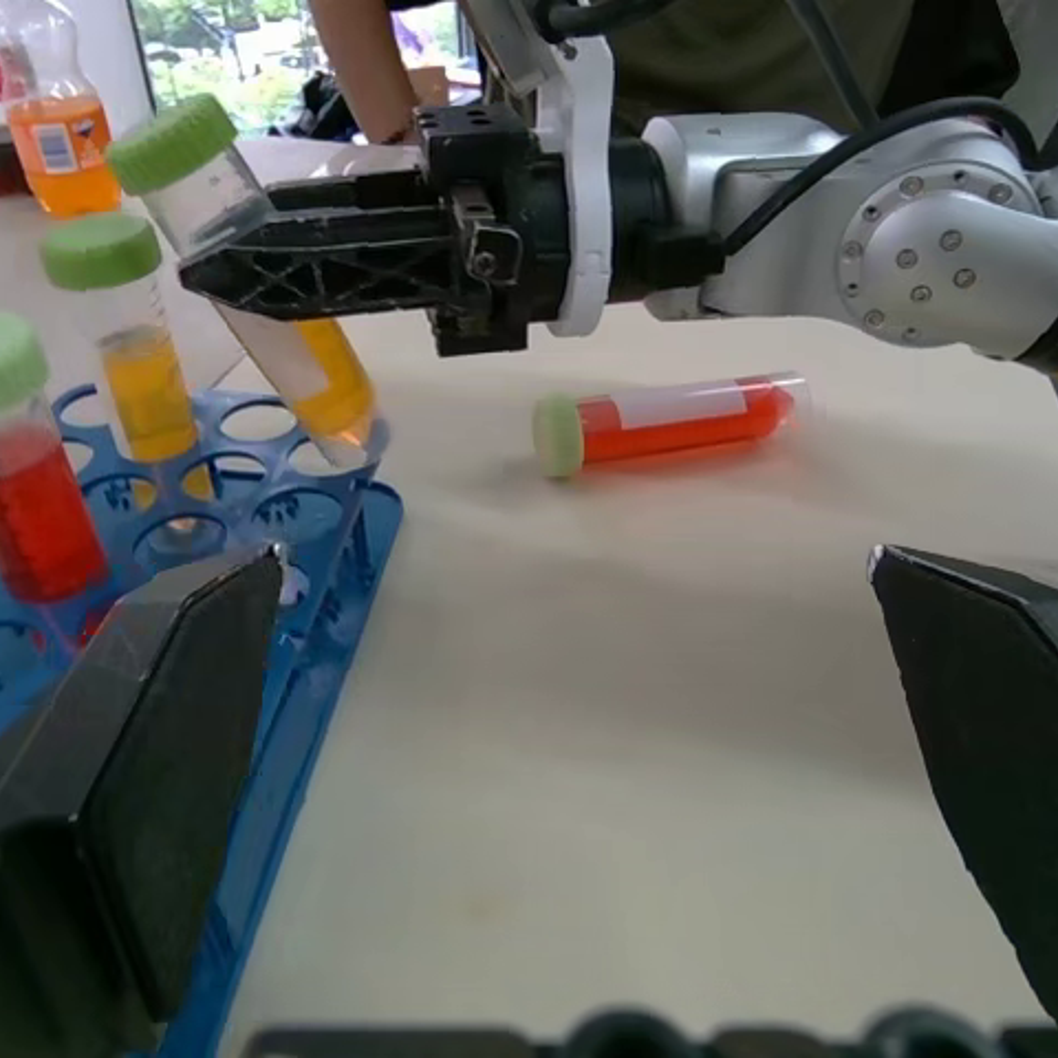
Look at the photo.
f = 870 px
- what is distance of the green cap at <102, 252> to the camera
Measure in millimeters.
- 250 mm
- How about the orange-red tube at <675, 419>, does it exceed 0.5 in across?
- Yes
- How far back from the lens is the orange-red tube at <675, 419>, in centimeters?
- 36.0 cm
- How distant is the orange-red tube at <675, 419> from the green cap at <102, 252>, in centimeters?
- 21.9 cm
